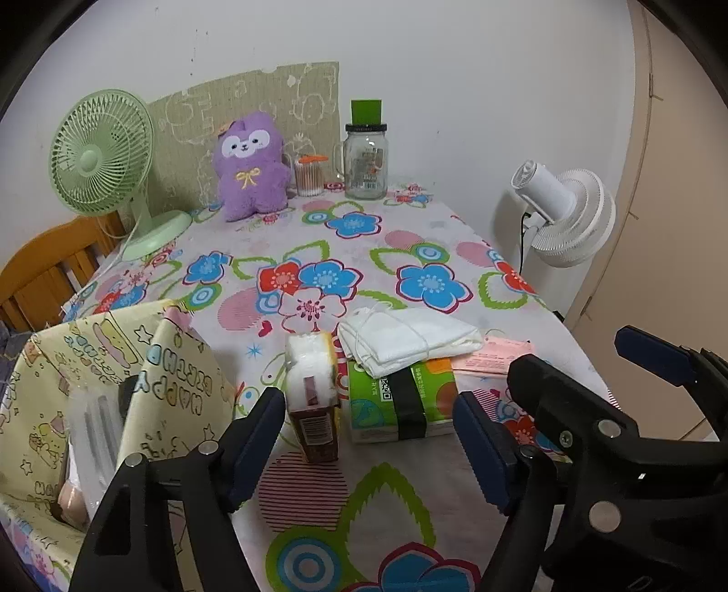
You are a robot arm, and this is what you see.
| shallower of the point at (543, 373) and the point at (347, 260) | the point at (543, 373) |
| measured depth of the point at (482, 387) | 8 inches |
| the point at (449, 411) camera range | 6 inches |
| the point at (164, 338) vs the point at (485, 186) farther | the point at (485, 186) |
